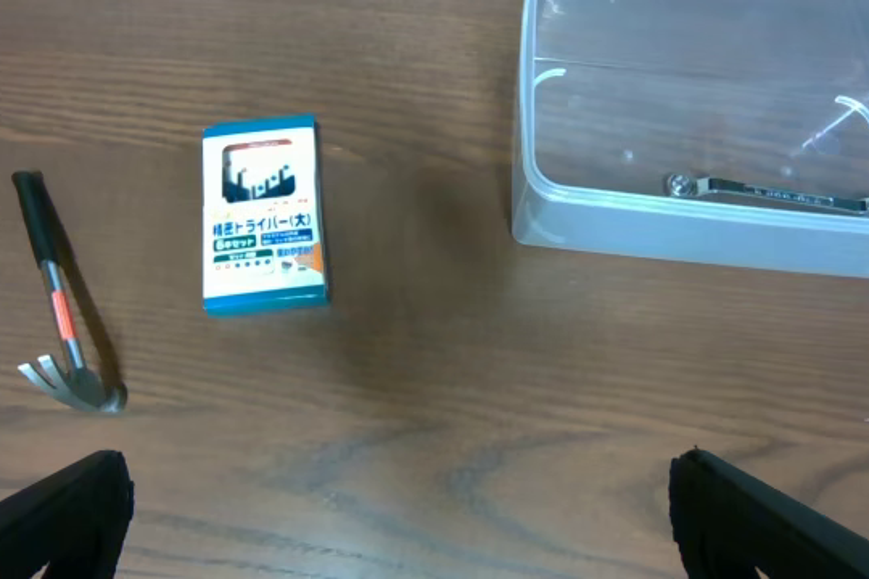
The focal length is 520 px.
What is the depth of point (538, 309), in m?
0.35
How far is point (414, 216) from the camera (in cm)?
36.8
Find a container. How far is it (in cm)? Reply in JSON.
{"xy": [758, 95], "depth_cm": 40.6}
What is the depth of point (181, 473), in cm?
31.2
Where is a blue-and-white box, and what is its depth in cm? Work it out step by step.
Position in the image: (264, 264)
Edges: (204, 220), (319, 211)
Span in the image = √((319 - 204)² + (220 - 211)²) = 115 px
True span ≈ 7.6 cm
Distance = focal length · true span / span in the image = 520 · 7.6 / 115 = 34.4 cm
